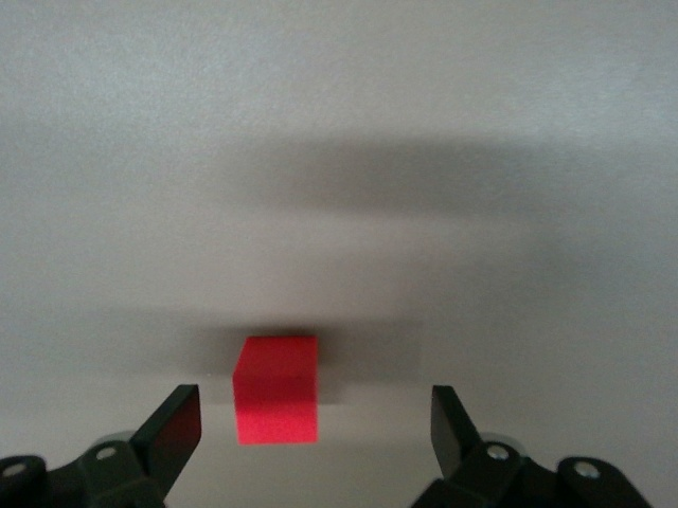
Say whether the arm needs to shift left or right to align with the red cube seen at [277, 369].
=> left
